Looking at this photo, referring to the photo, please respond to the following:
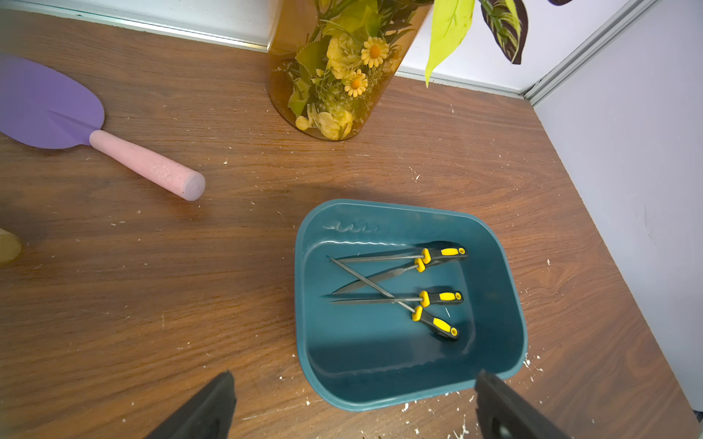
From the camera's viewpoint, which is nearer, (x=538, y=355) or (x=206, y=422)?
(x=206, y=422)

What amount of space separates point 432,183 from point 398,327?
219 mm

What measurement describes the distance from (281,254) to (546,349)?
40.0 cm

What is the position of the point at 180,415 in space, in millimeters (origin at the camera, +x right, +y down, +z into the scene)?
(-51, 49, 72)

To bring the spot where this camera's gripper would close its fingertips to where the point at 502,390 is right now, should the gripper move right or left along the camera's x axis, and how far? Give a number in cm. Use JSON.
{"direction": "right", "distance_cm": 4.7}

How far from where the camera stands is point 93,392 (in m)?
0.18

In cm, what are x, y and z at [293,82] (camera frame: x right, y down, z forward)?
(-6.8, -16.8, 28.3)

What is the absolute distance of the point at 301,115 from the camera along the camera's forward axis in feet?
1.01

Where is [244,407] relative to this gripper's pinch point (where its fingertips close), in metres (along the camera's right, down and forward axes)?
(-0.091, 0.083, 0.113)

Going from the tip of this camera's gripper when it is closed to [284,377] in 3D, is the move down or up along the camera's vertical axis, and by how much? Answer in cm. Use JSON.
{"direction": "down", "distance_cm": 6.9}

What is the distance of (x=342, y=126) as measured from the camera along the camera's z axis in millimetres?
316

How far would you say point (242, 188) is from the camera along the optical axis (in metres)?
0.27

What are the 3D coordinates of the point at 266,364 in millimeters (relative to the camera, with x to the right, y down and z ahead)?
(-78, 107, 225)

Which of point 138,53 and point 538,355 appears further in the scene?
point 538,355

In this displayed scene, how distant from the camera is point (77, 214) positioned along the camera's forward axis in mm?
210

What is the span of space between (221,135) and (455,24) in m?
0.25

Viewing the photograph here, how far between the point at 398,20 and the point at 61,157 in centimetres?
31.6

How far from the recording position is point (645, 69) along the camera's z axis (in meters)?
0.47

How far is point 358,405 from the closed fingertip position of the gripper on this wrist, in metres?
0.10

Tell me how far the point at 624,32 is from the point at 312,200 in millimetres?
706

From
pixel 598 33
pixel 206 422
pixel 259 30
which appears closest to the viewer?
pixel 206 422

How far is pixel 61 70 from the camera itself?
0.794 feet

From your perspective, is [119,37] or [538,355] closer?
[119,37]

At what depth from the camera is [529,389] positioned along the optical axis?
1.070ft

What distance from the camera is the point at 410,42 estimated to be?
0.796 feet

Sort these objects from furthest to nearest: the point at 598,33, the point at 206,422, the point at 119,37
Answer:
the point at 598,33 > the point at 119,37 > the point at 206,422

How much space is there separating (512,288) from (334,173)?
0.25 meters
